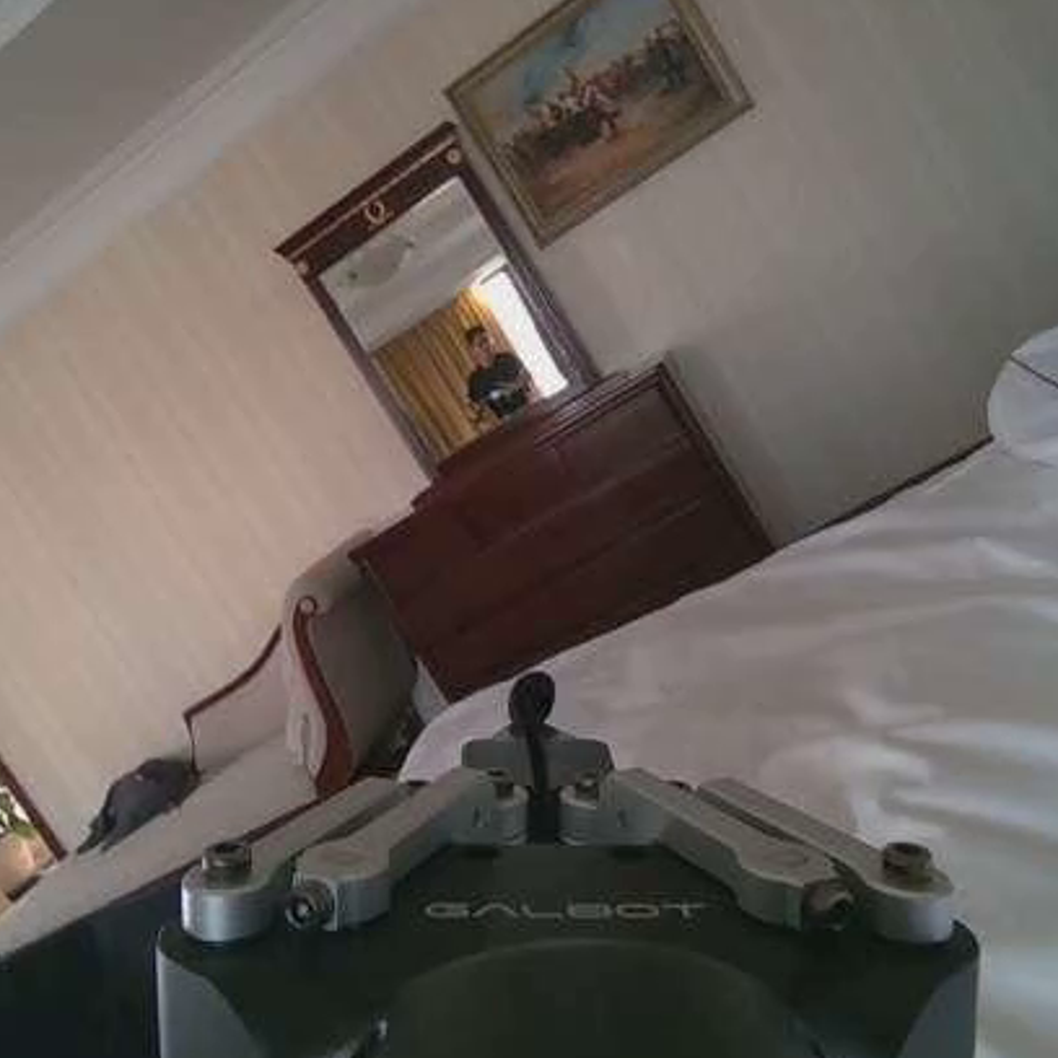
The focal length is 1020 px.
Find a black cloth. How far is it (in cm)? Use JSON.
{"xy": [501, 379], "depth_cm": 350.7}
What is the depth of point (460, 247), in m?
3.421
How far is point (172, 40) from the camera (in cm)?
307.2
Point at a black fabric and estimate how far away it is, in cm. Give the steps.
Pixel: (162, 781)
Edge pixels: (91, 827), (190, 765)
Size in pixels = √((190 - 91)² + (827 - 765)²) = 117 px
Real size ≈ 43.1 cm
Depth = focal length · real size / size in pixels = 1020 · 43.1 / 117 = 375.7 cm
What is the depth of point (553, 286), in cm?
343.8
